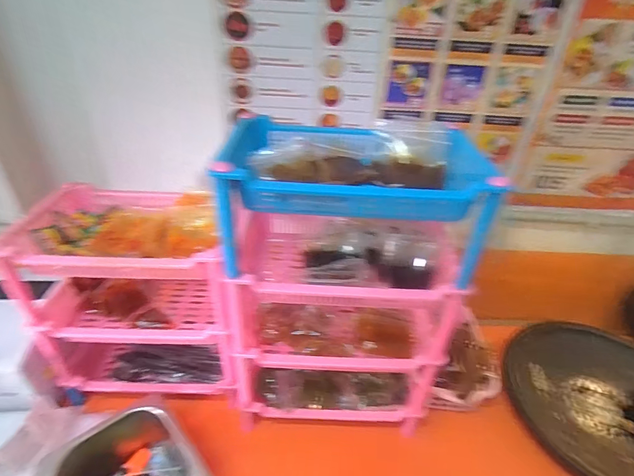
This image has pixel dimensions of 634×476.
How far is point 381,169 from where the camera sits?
47.4 cm

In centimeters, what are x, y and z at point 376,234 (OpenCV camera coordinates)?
(8.7, -0.5, 53.1)

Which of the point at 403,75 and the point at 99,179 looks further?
the point at 99,179

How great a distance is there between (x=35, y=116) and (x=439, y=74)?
755 millimetres

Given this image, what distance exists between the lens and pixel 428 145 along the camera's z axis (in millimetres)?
477

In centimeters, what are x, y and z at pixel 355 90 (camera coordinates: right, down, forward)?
(7.0, -26.8, 66.2)

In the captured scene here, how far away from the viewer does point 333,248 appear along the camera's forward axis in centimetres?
52.5

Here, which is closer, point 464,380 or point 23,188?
point 464,380

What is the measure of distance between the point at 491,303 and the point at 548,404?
379 mm

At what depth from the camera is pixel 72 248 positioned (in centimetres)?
51.7

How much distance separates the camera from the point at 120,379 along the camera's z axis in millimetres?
654

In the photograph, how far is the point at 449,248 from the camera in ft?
1.642

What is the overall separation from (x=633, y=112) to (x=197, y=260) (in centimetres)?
80.2

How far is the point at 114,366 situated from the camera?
26.26 inches

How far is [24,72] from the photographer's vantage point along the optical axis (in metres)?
0.633

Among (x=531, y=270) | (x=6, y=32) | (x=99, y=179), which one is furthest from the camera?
(x=531, y=270)

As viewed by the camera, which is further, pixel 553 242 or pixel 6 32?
pixel 553 242

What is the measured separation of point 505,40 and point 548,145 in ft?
0.743

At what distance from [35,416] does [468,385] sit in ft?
2.178

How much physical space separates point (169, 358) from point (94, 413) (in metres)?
0.145

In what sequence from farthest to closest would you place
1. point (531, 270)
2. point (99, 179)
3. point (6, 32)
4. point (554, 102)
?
point (531, 270)
point (99, 179)
point (554, 102)
point (6, 32)

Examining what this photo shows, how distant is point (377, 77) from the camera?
64.9 centimetres

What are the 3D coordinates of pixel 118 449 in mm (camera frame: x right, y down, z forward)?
(-300, 320, 553)
